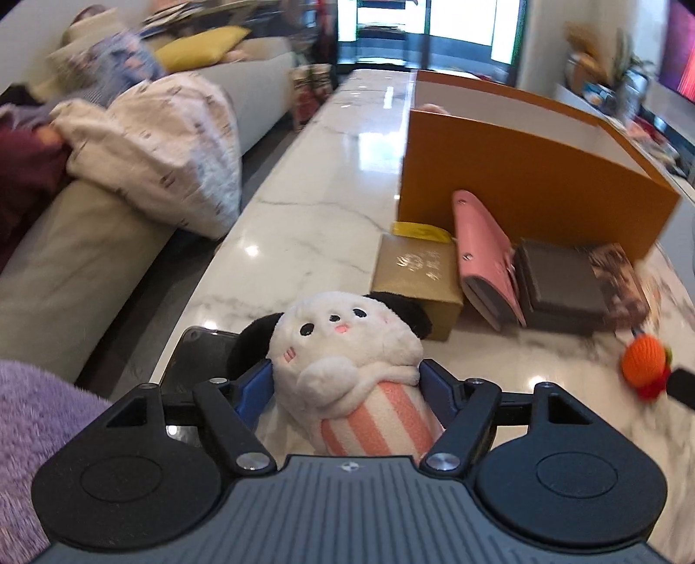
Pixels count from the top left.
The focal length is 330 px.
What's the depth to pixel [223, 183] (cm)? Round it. It's about 78cm away.
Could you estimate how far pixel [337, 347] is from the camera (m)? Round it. Depth: 0.13m.
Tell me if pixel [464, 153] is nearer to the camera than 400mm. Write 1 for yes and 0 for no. 1
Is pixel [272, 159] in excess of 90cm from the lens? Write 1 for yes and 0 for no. 1
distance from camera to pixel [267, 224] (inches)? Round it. I'd estimate 13in.
